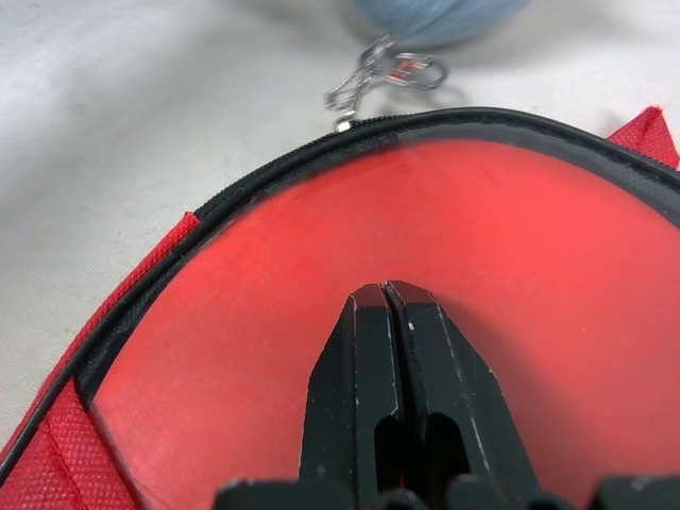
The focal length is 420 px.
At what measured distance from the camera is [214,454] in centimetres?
9.1

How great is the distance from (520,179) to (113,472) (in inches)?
4.89

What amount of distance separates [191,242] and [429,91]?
9.5 cm

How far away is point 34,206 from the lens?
14.3 centimetres

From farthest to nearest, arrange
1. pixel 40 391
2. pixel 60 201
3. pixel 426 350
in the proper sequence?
1. pixel 60 201
2. pixel 40 391
3. pixel 426 350

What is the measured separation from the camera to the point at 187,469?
0.294ft

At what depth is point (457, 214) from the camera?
0.115 meters

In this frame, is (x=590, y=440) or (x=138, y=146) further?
(x=138, y=146)

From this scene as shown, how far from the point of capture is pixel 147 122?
156 mm

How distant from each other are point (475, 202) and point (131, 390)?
0.100 meters

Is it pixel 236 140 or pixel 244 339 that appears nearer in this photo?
pixel 244 339

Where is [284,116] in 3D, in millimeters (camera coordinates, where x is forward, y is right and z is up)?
(148, -18, 49)

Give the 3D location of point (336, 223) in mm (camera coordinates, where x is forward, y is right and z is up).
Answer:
(114, 0, 9)

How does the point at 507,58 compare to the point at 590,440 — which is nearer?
the point at 590,440

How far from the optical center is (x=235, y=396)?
96 millimetres

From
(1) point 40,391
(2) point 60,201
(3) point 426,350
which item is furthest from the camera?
(2) point 60,201

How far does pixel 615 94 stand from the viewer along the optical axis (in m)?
0.146

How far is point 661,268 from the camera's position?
10.5 centimetres

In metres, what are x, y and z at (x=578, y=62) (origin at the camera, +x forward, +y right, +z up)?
(0.153, 0.090, 0.071)

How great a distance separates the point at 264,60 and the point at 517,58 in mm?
96

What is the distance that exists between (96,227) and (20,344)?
0.132ft

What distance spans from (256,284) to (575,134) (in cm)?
10.0

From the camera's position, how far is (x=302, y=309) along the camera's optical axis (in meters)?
0.105
